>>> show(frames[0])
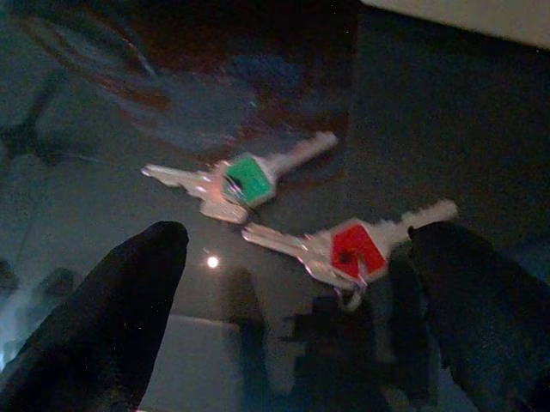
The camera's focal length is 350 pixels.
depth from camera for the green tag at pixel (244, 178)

roughly 13.6 centimeters

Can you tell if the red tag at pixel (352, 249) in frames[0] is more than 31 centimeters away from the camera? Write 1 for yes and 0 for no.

0

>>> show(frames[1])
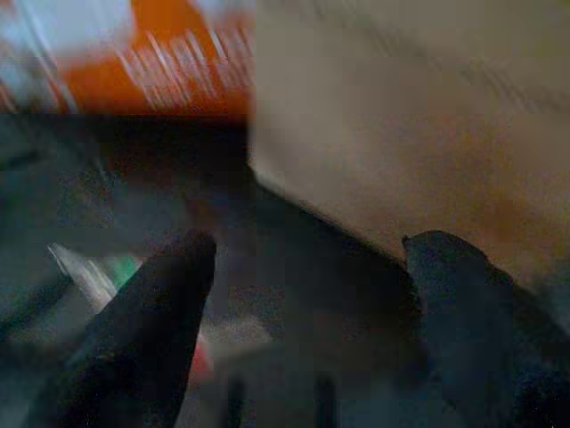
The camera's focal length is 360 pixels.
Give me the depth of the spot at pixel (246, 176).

roughly 24.0 centimeters

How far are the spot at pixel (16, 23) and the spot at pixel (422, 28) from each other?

roughly 22.2 centimeters

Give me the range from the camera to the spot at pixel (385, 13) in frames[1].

roughly 12.4 centimeters

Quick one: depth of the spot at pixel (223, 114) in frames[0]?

roughly 15.4 centimeters

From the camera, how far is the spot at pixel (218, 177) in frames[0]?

roughly 13.8 centimeters

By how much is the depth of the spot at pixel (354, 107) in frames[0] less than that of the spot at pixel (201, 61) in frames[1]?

5.1 centimeters

